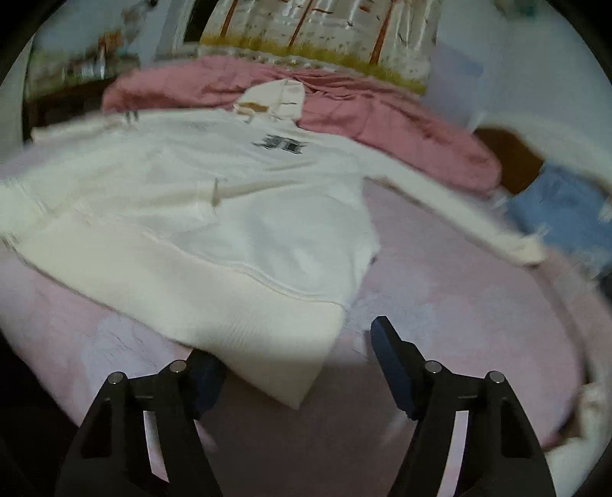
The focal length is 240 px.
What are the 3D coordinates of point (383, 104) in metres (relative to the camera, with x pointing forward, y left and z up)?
(0.652, -0.267, 0.526)

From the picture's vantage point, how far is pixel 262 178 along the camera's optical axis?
0.271 metres

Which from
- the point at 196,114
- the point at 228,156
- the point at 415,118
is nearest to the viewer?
the point at 228,156

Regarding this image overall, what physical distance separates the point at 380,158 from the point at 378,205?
0.249 m

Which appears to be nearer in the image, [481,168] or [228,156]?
[228,156]

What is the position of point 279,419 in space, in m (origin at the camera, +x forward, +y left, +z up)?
(0.099, 0.013, -0.082)

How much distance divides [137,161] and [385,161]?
47.9 centimetres

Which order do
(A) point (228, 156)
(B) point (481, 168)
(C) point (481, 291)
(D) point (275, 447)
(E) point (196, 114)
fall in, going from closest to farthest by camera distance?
(D) point (275, 447) < (C) point (481, 291) < (A) point (228, 156) < (E) point (196, 114) < (B) point (481, 168)

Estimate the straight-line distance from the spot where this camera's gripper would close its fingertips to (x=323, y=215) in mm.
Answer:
126

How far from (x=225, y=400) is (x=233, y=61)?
3.712 feet

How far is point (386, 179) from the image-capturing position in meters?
0.406

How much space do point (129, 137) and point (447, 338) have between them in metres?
0.588

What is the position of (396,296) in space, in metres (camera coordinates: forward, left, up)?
(0.184, -0.075, -0.032)

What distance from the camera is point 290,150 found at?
452 millimetres

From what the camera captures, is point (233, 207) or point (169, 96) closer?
point (233, 207)

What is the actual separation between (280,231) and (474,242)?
35.8 cm

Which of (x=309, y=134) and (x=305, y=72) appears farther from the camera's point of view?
(x=305, y=72)

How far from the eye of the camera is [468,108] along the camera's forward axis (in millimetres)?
1018

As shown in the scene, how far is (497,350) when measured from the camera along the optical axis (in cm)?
16.4

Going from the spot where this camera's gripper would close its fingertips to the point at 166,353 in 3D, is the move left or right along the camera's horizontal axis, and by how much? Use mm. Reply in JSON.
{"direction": "left", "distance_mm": 78}

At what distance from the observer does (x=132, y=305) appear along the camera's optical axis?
111 millimetres

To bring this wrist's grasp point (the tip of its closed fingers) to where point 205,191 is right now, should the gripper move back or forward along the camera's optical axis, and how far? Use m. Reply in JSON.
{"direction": "forward", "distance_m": 0.063}

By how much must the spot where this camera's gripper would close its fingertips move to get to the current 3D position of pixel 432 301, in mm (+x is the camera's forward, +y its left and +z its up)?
(62, -116, -4)

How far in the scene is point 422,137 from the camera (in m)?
0.684

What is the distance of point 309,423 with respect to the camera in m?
0.100

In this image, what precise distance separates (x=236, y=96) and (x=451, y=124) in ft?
2.774

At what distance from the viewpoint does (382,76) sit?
0.967m
